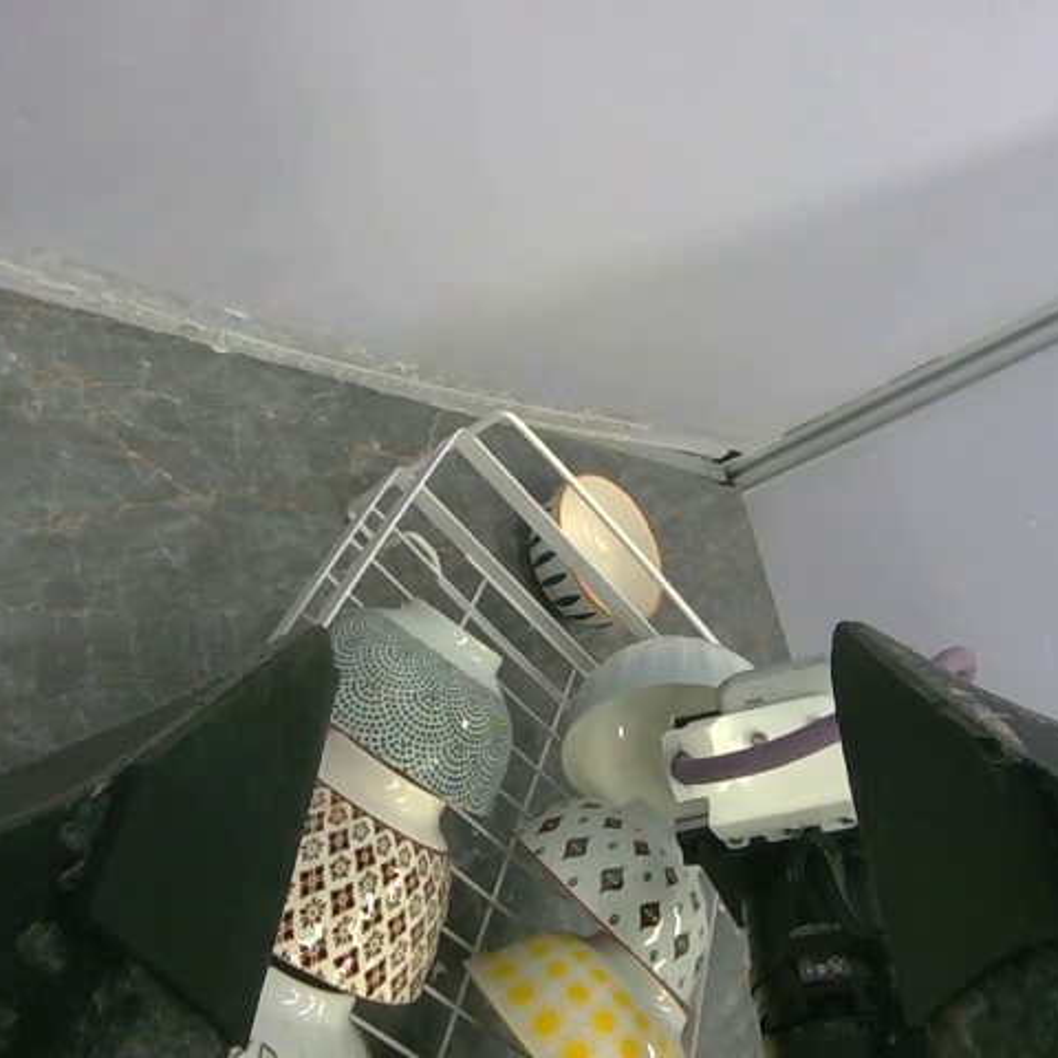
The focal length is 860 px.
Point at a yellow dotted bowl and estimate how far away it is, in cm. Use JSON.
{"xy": [556, 992], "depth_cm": 34.5}
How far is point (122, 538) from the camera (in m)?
0.403
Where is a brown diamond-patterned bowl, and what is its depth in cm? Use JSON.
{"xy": [362, 895], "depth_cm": 27.7}
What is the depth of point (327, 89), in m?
0.348
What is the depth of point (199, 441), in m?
0.454
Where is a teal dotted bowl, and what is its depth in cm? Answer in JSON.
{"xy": [417, 702], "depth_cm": 32.8}
